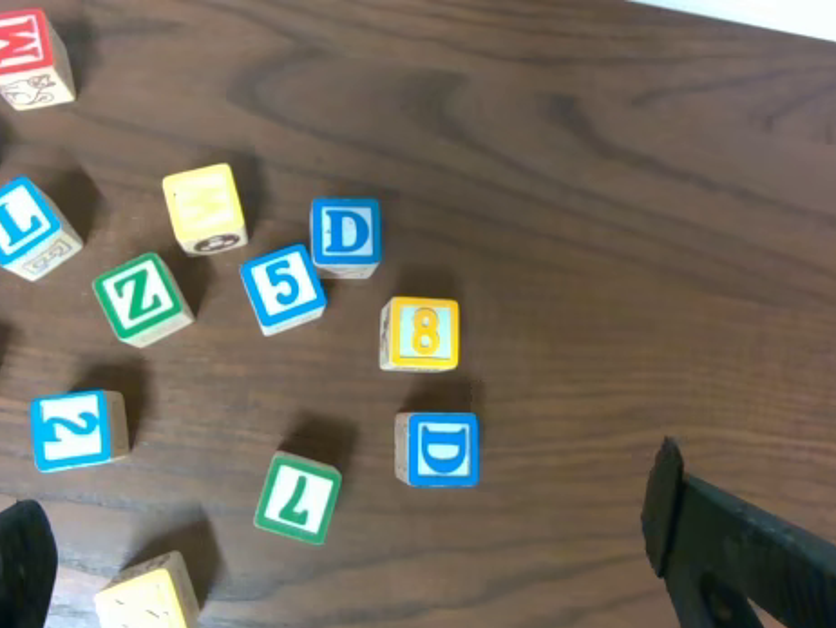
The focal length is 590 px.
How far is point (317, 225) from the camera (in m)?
0.26
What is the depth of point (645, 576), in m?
0.28
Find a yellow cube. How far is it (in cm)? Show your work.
Pixel: (207, 218)
Endpoints: (171, 219), (239, 202)
Size in the image = sqrt((239 - 171)^2 + (219 - 202)^2) = 70 px
Physical size: about 3.1 cm
Distance = focal length * physical size / size in the image = 590 * 3.1 / 70 = 26.1 cm
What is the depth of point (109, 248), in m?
0.28
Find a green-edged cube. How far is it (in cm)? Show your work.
Pixel: (303, 482)
Endpoints: (287, 535), (309, 460)
Size in the image = sqrt((309 - 287)^2 + (535 - 460)^2) = 78 px
Physical size: about 3.1 cm
Distance = focal length * physical size / size in the image = 590 * 3.1 / 78 = 23.4 cm
